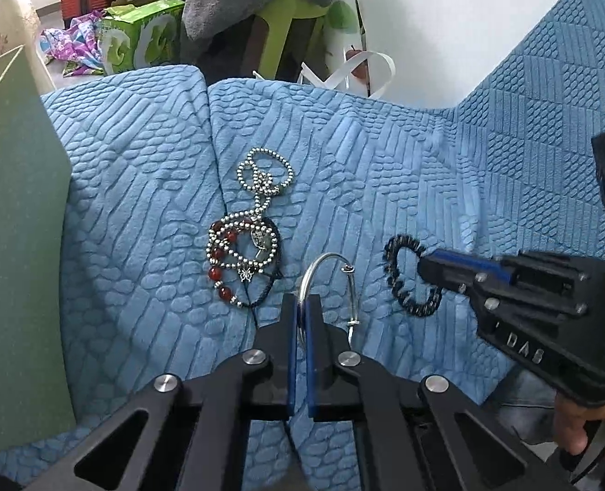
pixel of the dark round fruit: dark round fruit not visible
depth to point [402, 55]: 48.4 cm
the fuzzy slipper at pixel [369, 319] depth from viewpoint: not visible
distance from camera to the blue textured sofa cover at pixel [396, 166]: 26.0 cm
